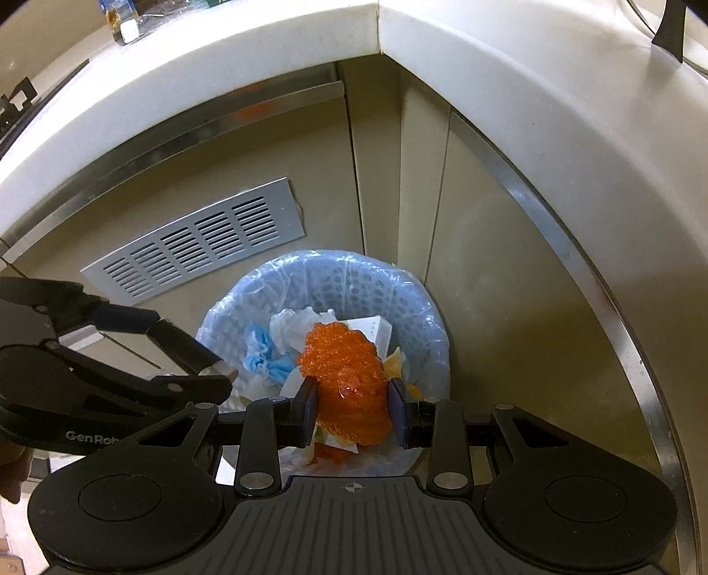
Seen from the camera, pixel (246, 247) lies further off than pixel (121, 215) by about 0.082 m.
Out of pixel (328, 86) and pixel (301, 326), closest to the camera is pixel (328, 86).
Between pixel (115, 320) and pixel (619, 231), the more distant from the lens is pixel (115, 320).
